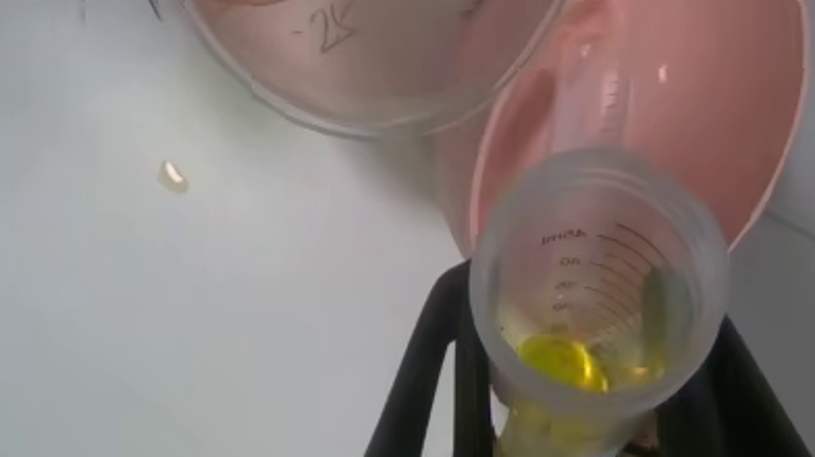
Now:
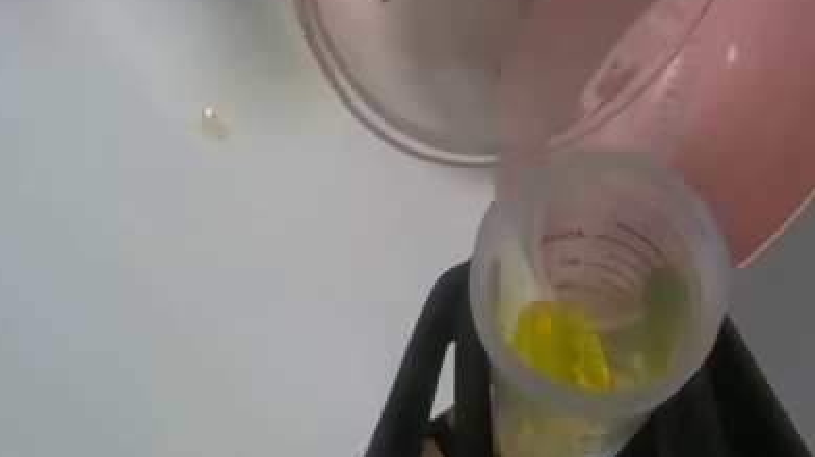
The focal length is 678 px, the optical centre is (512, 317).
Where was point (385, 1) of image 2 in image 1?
[326, 50]
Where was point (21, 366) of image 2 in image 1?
[9, 421]
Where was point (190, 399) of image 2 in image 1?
[179, 454]
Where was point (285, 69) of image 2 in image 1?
[240, 117]
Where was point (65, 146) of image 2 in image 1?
[40, 198]
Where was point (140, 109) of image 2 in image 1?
[107, 160]
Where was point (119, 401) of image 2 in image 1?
out of view
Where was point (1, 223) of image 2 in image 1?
out of view
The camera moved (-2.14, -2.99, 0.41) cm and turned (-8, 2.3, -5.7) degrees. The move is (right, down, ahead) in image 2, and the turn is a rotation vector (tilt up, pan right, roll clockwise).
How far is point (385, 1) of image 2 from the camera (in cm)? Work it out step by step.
In image 1: (326, 50)
Lens distortion: small
With the camera's turn undone = (326, 50) rotated by (8, -2.3, 5.7) degrees = (317, -91)
Shift in y = -91 - 1 = -92 px
Pixels from centre = -91 - 317 = -408 px
Depth = (focal length · move down - pixels from centre · move ahead) / shift = (678 · (-2.99) - (-408) · 0.41) / (-92) = (-2027.22 - (-167.28)) / (-92) = -1859.94 / (-92) = 20.2 cm
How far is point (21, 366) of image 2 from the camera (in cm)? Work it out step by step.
In image 1: (9, 421)
Lens distortion: small
With the camera's turn undone = (9, 421) rotated by (8, -2.3, 5.7) degrees = (-34, 275)
Shift in y = 275 - 366 = -91 px
Pixels from centre = 275 - 317 = -42 px
Depth = (focal length · move down - pixels from centre · move ahead) / shift = (678 · (-2.99) - (-42) · 0.41) / (-91) = (-2027.22 - (-17.22)) / (-91) = -2010 / (-91) = 22.1 cm
